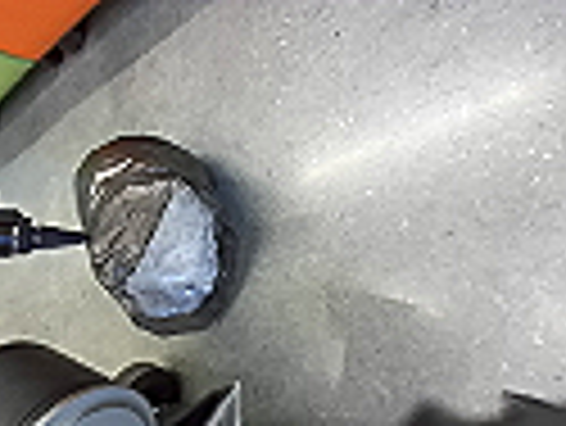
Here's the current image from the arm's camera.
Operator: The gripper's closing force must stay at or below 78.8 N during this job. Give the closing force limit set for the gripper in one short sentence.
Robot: The gripper's closing force limit is 78.8 N.
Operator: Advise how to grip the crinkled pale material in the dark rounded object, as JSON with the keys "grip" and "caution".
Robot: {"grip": "Pinch a loose fold gently and lift slowly", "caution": "It looks thin and could tear or snag, so avoid pulling sharply"}
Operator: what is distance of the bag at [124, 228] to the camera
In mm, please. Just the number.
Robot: 630
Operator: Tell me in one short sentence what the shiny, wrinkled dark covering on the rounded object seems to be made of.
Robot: It seems to be made of thin plastic film.
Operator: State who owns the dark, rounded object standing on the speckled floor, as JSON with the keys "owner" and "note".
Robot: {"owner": null, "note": "The photo doesn't show who owns it, so I can't tell."}
